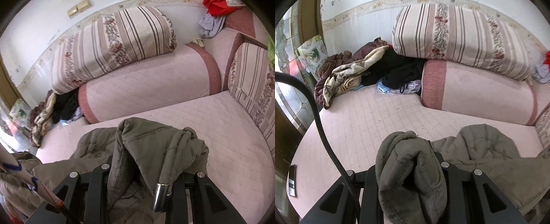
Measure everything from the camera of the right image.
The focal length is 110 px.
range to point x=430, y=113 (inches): 18.6
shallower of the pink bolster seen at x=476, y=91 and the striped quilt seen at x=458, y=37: striped quilt
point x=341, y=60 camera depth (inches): 23.4
